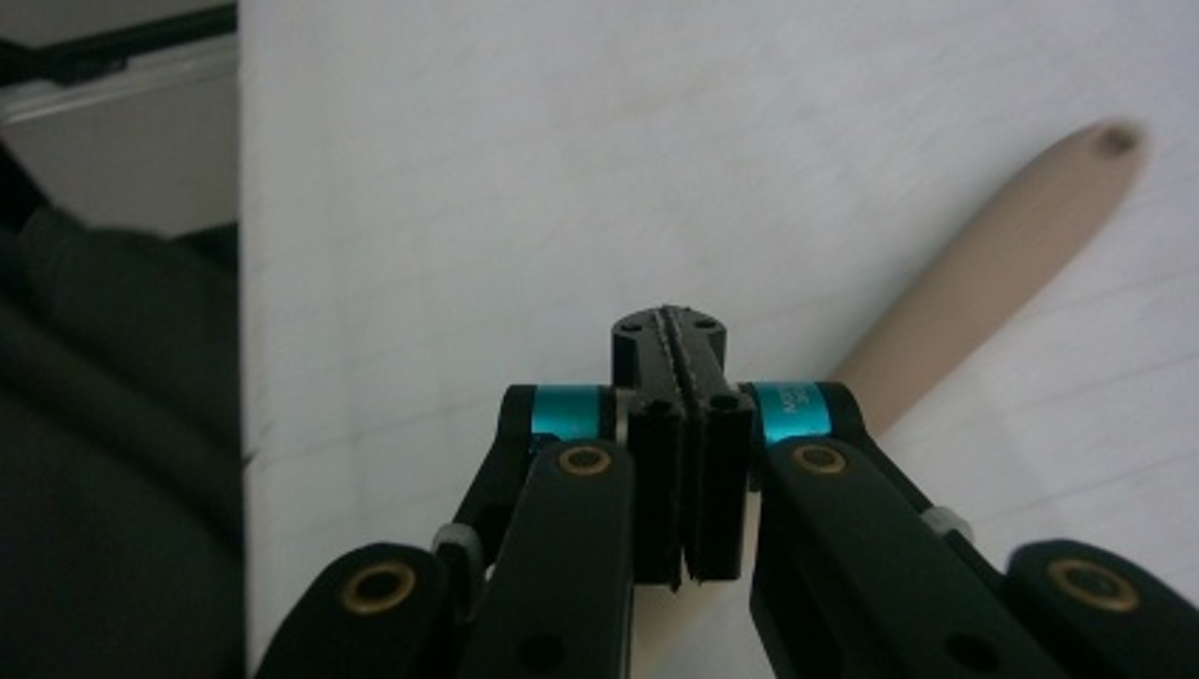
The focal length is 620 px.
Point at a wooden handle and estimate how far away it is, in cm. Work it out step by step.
Location: (1059, 199)
Edges: (957, 235), (1023, 301)
Span in pixels = sqrt((1023 - 957)**2 + (301 - 235)**2) = 93 px
Physical span ~ 2.2 cm
Distance from the camera = focal length * physical span / span in pixels = 620 * 2.2 / 93 = 14.7 cm
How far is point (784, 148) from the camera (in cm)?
17.4
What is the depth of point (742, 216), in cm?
16.5
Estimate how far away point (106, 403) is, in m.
0.20
